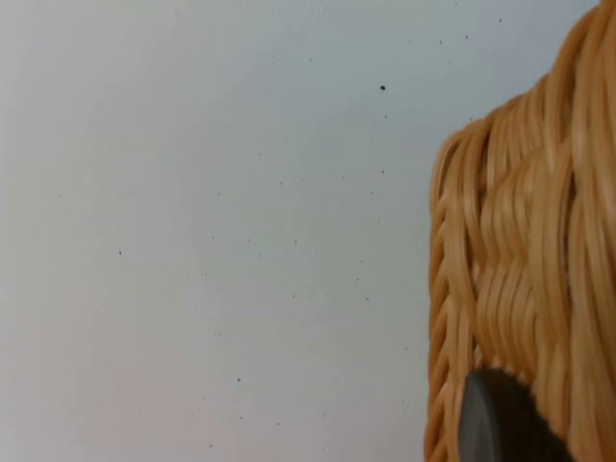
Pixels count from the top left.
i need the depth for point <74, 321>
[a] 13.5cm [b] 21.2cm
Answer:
b
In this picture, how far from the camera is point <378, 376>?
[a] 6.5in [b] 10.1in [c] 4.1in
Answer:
b
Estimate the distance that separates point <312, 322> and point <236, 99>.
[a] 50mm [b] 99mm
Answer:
b
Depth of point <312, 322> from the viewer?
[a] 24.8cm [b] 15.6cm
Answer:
a
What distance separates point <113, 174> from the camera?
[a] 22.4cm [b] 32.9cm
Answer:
a
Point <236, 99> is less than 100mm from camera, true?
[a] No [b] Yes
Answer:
a
